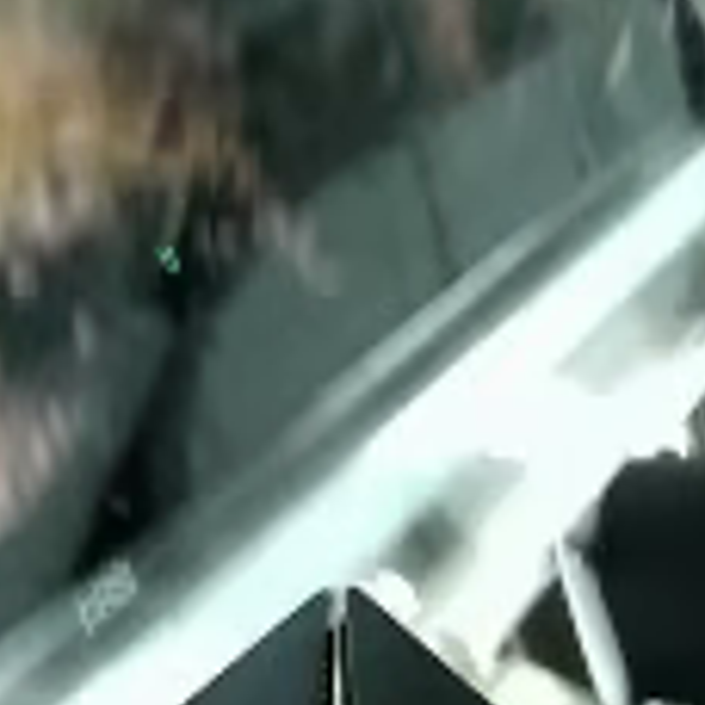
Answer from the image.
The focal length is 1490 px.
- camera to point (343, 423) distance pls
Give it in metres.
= 0.607
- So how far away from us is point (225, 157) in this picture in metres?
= 0.554
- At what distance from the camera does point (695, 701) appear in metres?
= 0.765
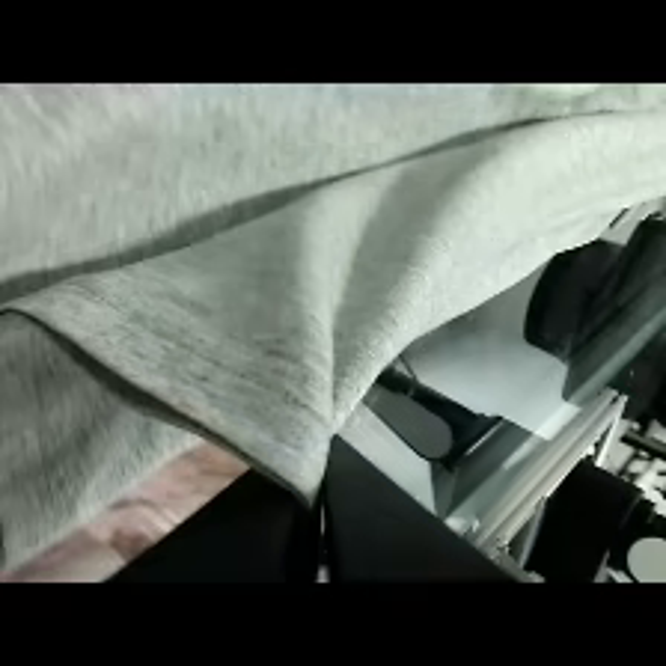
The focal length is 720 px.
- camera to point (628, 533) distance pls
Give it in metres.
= 0.726
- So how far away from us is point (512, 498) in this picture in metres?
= 0.678
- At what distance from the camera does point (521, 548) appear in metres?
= 0.770
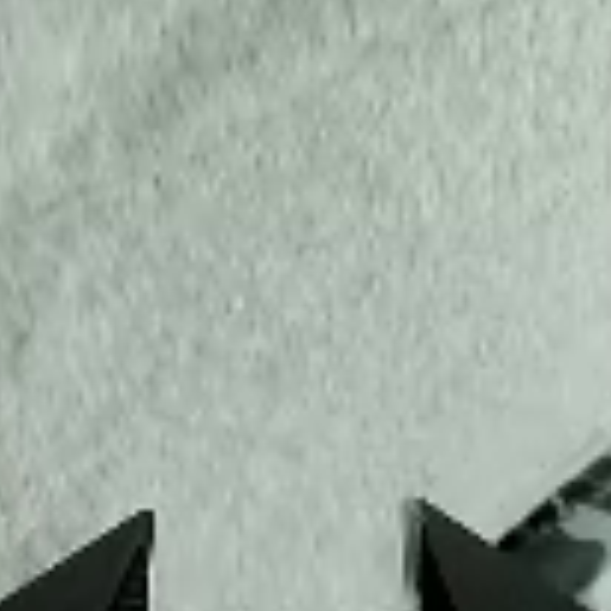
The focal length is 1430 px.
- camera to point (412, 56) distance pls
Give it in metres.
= 0.295
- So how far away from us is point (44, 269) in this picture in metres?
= 0.254
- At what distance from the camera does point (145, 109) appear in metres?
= 0.251
